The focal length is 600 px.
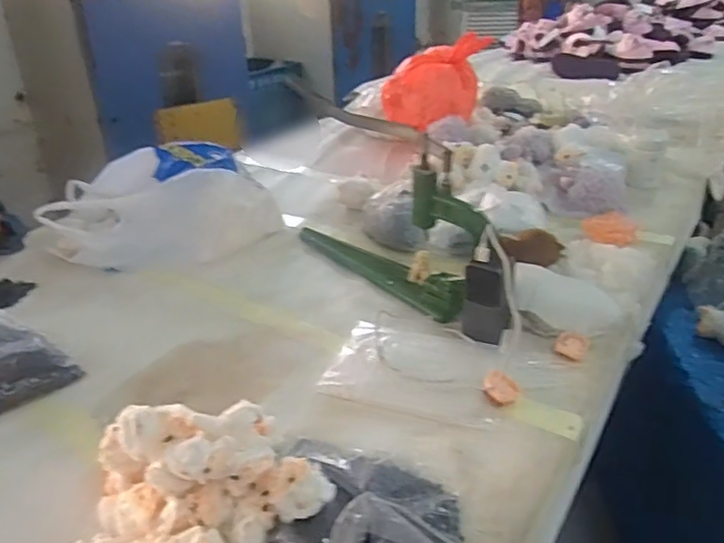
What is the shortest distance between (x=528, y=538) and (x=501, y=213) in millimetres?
613

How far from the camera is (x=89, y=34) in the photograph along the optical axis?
2160mm

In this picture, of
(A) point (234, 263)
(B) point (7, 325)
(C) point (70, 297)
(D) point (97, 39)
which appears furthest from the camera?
(D) point (97, 39)

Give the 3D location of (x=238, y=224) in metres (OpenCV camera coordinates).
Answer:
(-0.222, -0.085, 1.087)

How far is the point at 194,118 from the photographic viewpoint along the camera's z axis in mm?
1960

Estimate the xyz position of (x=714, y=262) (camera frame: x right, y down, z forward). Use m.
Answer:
(0.718, -0.018, 1.212)

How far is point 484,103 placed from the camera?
1.622 meters

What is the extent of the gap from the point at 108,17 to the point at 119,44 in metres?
0.098

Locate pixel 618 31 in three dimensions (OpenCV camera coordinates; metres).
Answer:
(0.953, -0.893, 2.197)

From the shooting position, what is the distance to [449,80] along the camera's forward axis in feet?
4.549

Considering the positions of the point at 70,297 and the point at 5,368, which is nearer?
the point at 5,368

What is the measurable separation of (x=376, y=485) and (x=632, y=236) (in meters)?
0.731

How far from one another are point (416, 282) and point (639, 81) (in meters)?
0.931

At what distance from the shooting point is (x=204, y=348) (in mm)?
855

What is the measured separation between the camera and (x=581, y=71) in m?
2.042

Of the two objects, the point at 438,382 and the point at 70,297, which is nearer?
the point at 438,382

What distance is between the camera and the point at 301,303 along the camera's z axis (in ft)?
3.117

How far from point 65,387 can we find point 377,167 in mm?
903

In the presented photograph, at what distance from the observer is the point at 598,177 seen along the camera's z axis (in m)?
1.170

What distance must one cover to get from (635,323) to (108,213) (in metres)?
0.947

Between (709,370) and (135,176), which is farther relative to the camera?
(135,176)

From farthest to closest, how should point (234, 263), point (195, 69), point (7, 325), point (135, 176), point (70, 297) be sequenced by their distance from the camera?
point (195, 69) → point (135, 176) → point (234, 263) → point (70, 297) → point (7, 325)

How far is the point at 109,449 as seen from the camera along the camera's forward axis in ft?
1.956
